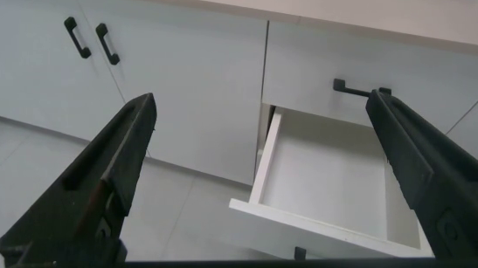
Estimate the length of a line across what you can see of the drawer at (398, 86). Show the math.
Real size ≈ 36.0 cm
Edges: (265, 63), (477, 100)
Apparent size = sqrt((477 - 265)^2 + (100 - 63)^2) = 215 px
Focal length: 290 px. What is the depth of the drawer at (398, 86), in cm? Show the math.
Distance = focal length * real size / apparent size = 290 * 36.0 / 215 = 48.6 cm
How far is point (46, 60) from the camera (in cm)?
72.1
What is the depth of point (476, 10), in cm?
45.5
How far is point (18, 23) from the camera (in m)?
0.638
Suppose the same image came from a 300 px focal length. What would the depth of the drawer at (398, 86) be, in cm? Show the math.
Distance = focal length * real size / apparent size = 300 * 36.0 / 215 = 50.2 cm
